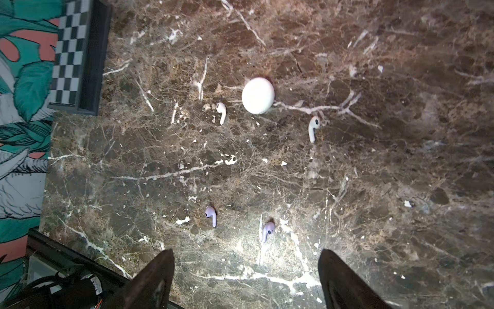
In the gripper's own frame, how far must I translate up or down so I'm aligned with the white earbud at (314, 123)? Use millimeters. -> 22 up
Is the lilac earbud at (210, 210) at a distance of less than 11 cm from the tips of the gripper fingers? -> no
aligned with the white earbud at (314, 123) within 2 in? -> no
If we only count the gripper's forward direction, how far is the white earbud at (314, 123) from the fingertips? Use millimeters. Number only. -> 171
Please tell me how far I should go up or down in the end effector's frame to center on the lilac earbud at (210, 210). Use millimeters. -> 108 down
